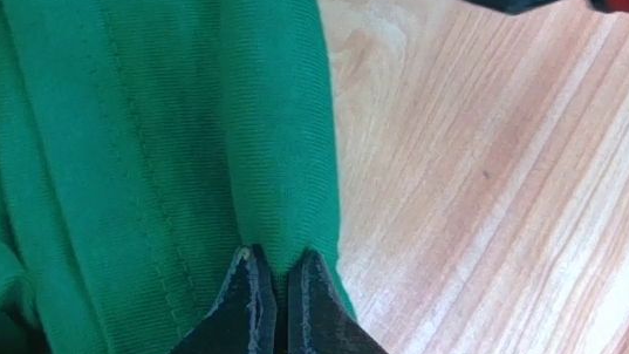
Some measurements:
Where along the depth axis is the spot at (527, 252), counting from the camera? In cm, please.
19.6 cm.
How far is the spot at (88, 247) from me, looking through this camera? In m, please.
0.151 m.
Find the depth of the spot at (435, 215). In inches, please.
7.4 in.
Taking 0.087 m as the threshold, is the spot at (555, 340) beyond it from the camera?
Yes.
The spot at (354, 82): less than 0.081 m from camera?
No.
